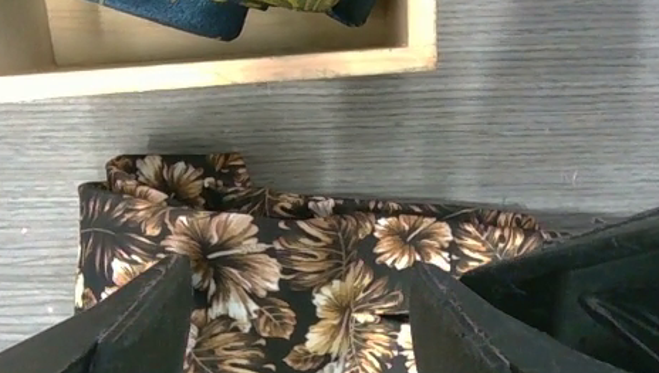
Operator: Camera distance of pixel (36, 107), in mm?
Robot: 197 mm
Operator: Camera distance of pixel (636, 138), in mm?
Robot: 201 mm
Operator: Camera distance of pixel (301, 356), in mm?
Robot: 146 mm
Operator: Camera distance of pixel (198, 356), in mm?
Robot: 145 mm
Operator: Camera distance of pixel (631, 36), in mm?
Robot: 194 mm
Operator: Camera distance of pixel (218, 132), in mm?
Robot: 200 mm
